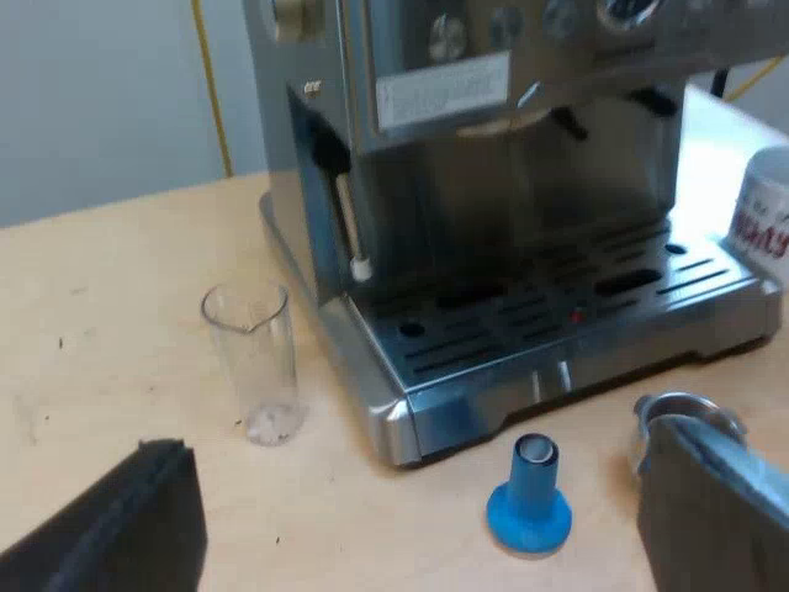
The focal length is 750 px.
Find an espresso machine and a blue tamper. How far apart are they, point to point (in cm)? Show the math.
Espresso machine: pixel (493, 186), depth ≈ 54.7 cm
Blue tamper: pixel (530, 492), depth ≈ 42.1 cm
Gap across the image ≈ 19.4 cm
Depth gap = 54.7 − 42.1 = 12.6 cm
Total distance = √(gap across the image² + depth gap²) = √(19.4² + 12.6²) = 23.1 cm
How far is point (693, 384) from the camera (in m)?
0.545
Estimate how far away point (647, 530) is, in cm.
12.0
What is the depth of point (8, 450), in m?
0.519
